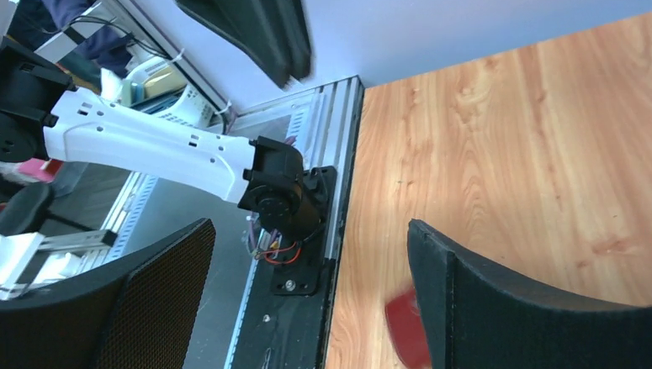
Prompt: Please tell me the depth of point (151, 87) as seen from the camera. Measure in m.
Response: 0.866 m

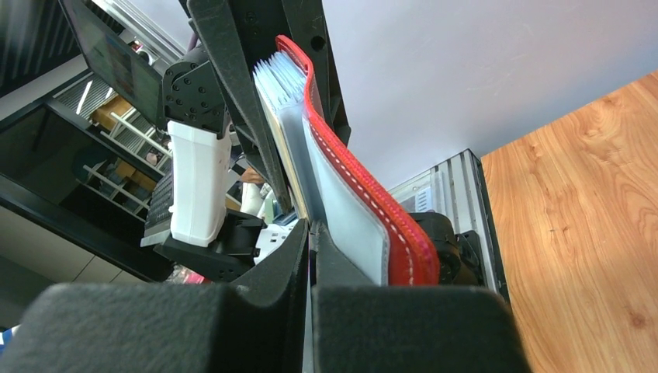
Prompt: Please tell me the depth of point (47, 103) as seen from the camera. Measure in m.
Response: 3.604 m

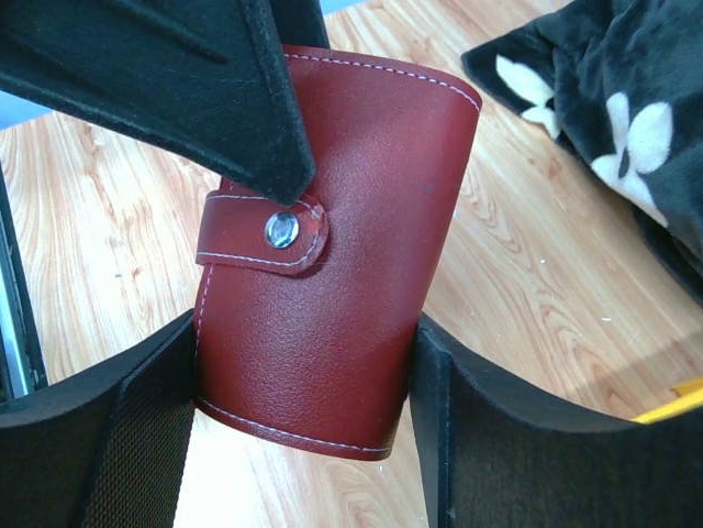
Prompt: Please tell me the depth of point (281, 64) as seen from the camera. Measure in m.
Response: 0.092 m

